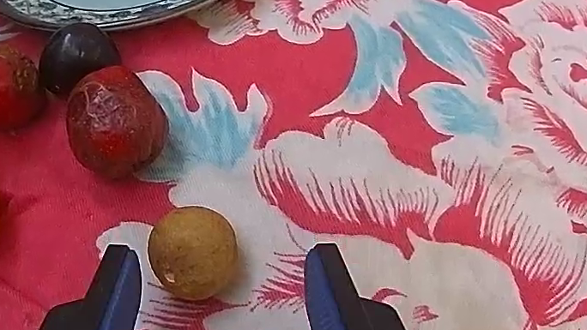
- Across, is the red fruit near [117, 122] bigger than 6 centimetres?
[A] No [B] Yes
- [A]
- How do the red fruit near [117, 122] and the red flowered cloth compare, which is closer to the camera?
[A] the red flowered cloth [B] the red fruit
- [B]
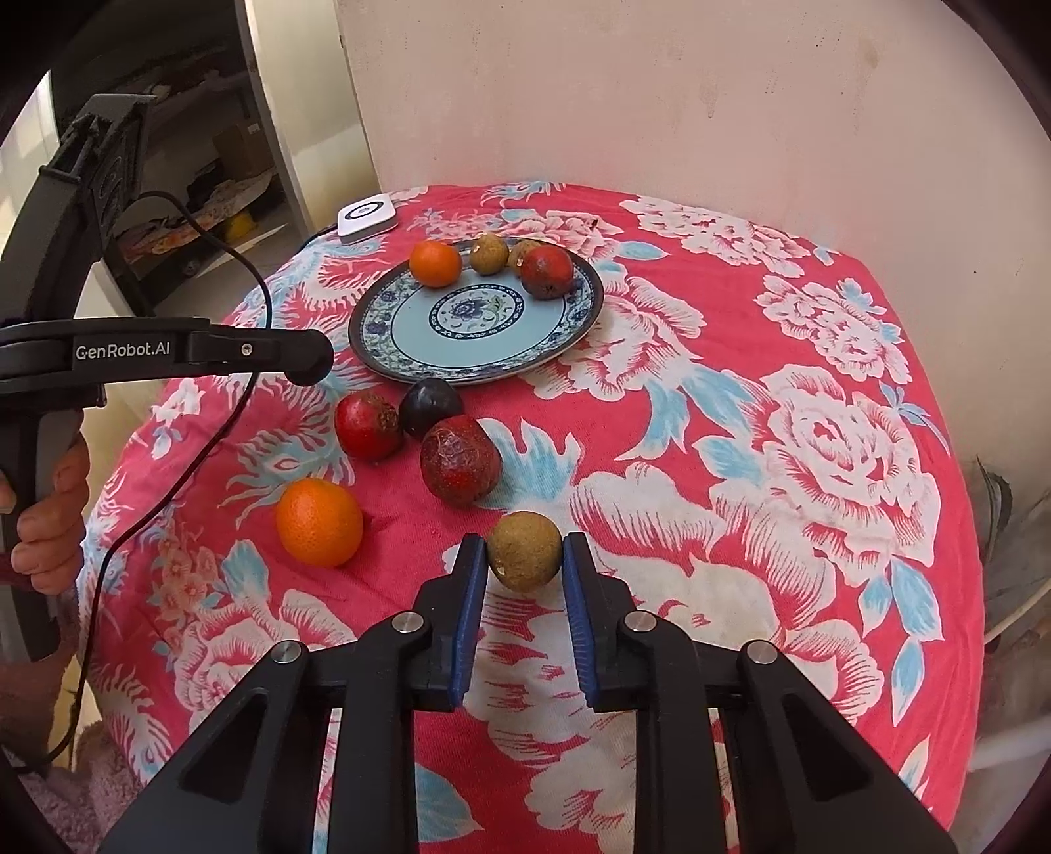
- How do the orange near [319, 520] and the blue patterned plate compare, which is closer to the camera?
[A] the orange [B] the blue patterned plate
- [A]
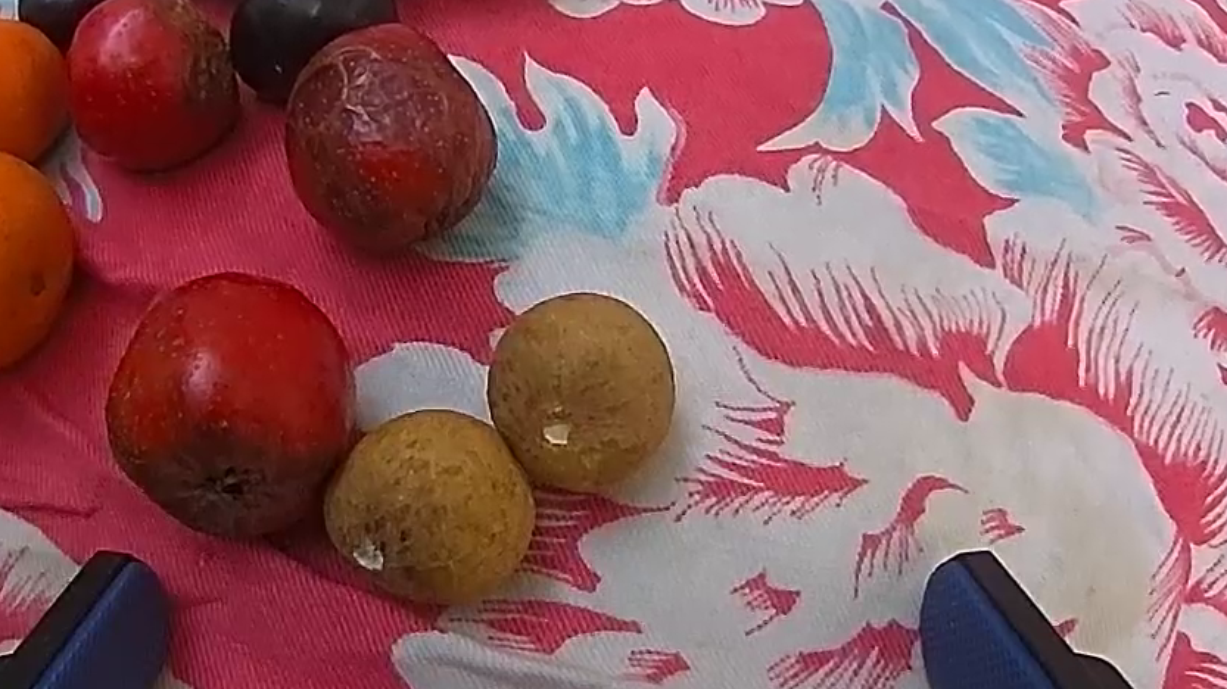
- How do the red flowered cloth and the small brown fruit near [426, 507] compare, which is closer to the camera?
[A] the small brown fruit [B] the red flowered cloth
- [A]
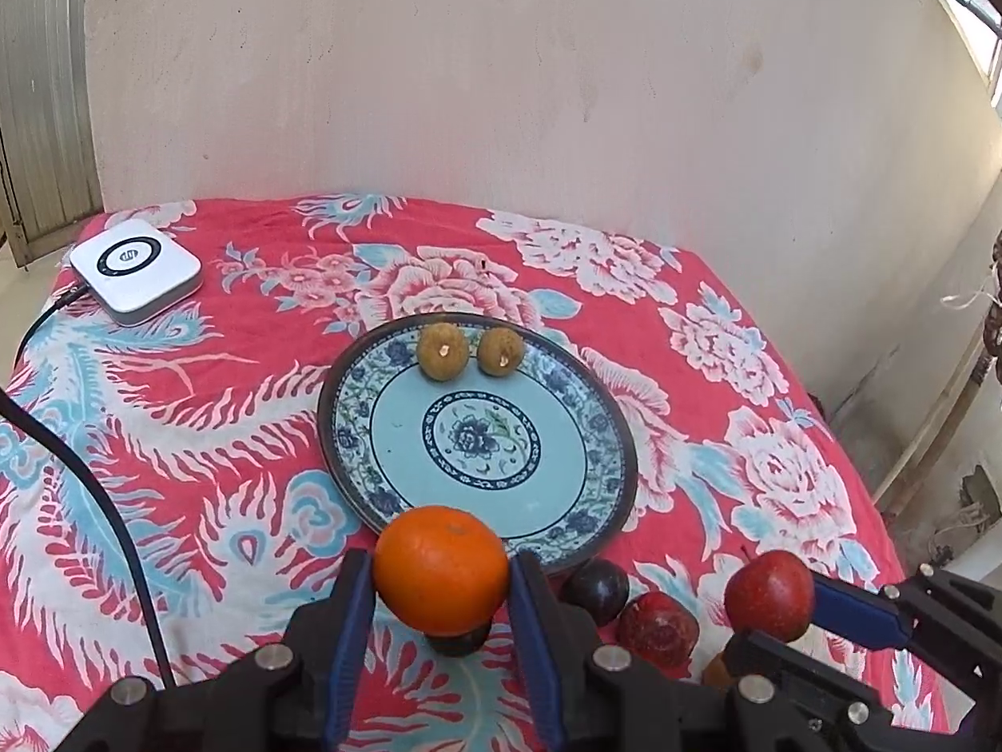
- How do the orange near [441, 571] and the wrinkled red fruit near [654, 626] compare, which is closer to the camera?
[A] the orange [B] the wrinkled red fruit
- [A]
